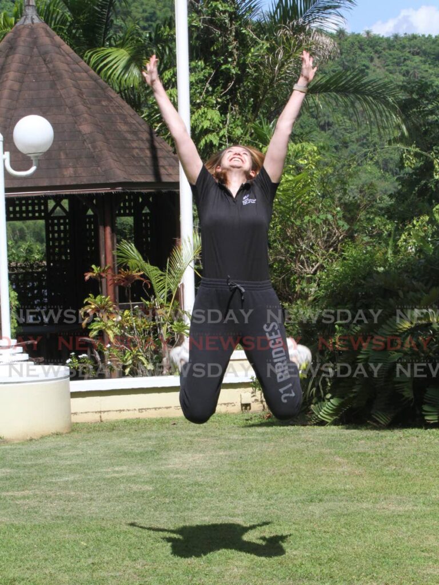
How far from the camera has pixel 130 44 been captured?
16.8 meters

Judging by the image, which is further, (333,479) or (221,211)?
(333,479)

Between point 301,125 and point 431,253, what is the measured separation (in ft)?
82.6

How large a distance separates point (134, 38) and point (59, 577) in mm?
13780

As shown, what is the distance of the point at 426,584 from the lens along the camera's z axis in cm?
484

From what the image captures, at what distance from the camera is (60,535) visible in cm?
590

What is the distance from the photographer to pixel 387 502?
21.6 ft

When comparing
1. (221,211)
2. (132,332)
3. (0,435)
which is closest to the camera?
(221,211)

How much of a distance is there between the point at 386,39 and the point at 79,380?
49.1 meters

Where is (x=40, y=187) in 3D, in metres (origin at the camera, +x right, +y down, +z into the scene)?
(-2.53, -1.49, 12.23)

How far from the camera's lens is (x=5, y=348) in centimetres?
1008

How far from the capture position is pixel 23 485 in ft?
24.7

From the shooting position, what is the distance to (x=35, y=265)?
59.9 feet

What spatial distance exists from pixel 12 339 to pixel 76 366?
4.76ft

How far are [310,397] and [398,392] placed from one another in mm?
1320

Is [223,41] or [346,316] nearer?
[346,316]

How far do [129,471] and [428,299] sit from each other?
3.67 m

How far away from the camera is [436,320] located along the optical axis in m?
9.23

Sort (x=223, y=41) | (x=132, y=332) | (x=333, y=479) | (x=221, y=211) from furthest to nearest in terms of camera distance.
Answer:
(x=223, y=41) → (x=132, y=332) → (x=333, y=479) → (x=221, y=211)

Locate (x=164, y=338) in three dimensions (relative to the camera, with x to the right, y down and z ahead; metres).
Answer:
(-0.76, 0.63, 11.86)

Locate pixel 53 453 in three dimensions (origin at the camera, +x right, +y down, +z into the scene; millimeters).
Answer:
(-1737, 1683, 9031)

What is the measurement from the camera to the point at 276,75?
16547mm

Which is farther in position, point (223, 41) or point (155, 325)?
point (223, 41)
